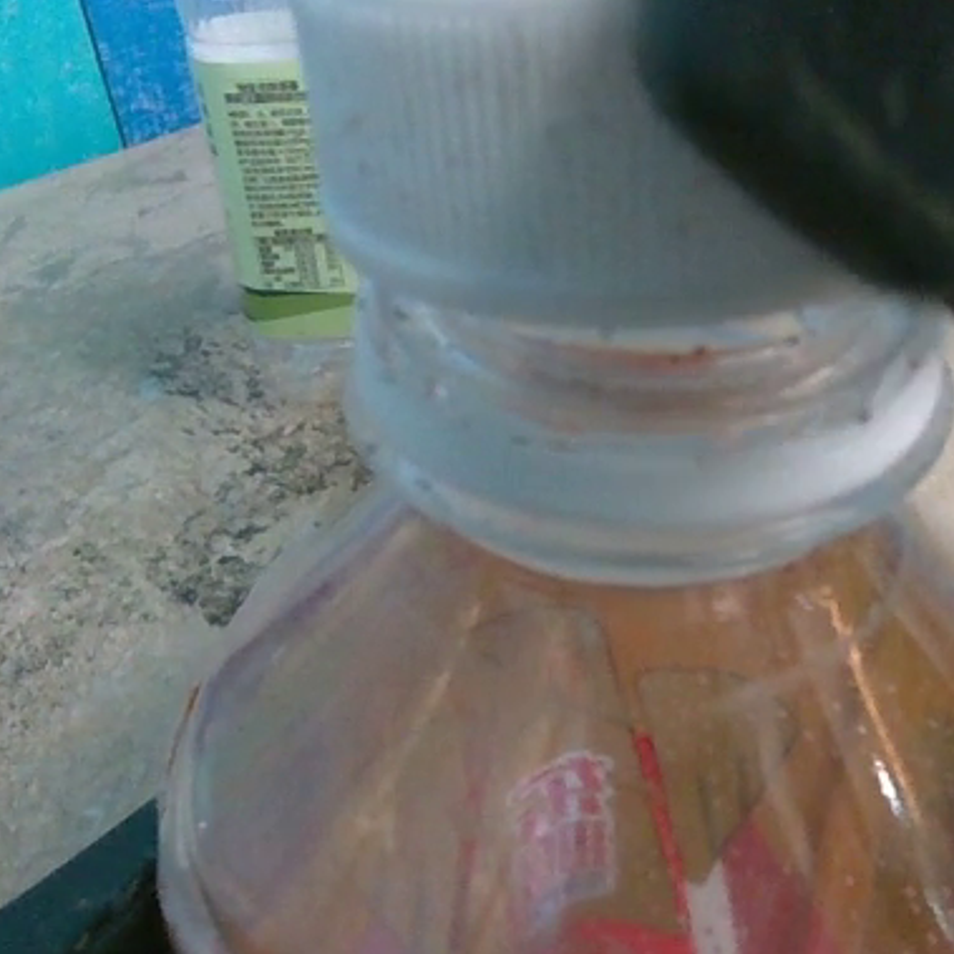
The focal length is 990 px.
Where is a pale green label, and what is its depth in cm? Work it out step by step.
Pixel: (255, 106)
Endpoints: (248, 60), (299, 294)
Span in the image = sqrt((299 - 248)^2 + (294 - 60)^2) = 239 px
Real span ≈ 7.0 cm
Distance = focal length * real span / span in the image = 990 * 7.0 / 239 = 29.0 cm
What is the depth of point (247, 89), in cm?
27.0
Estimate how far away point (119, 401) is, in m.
0.337
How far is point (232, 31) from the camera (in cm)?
26.6
